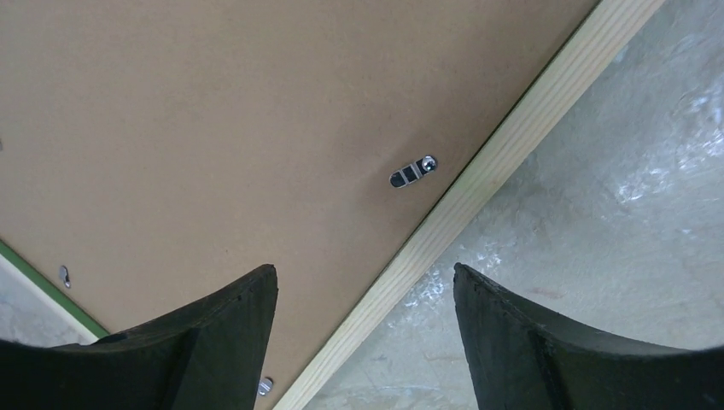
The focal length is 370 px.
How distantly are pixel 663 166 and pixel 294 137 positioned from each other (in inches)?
6.52

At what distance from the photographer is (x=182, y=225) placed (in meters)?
0.250

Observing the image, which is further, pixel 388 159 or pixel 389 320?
pixel 389 320

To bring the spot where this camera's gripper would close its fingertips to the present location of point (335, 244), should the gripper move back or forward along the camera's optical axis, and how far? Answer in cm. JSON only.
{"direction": "forward", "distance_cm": 6.3}

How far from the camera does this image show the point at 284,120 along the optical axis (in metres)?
0.195

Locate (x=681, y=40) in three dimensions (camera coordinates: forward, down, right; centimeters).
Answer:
(12.9, -6.0, 11.0)

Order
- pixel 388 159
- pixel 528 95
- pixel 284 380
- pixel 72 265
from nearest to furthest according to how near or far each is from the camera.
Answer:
pixel 528 95 → pixel 388 159 → pixel 284 380 → pixel 72 265

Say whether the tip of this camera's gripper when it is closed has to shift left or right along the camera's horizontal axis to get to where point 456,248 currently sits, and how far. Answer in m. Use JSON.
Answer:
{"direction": "right", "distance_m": 0.046}

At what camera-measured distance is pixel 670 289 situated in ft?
0.516

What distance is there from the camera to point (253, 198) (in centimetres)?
22.1

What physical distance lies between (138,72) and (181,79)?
0.107 ft

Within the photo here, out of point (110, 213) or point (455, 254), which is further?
point (110, 213)

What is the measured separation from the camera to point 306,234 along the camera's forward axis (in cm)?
21.6

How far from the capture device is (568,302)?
6.90 inches

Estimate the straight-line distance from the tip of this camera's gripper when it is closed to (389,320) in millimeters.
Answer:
80

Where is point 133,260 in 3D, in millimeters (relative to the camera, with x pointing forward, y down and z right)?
(282, 38, -181)

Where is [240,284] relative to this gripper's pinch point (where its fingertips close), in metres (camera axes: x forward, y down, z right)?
(-0.032, -0.003, -0.038)

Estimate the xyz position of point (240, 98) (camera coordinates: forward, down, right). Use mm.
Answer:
(200, -61, -70)

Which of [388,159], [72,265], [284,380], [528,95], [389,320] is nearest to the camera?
[528,95]

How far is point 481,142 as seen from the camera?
0.164 metres

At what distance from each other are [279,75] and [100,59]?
5.09 inches

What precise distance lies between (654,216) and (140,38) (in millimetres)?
275

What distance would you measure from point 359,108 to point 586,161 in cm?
10.2

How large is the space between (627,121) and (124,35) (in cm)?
26.3

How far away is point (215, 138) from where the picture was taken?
21.5cm

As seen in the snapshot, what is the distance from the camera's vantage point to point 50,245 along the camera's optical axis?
319 mm
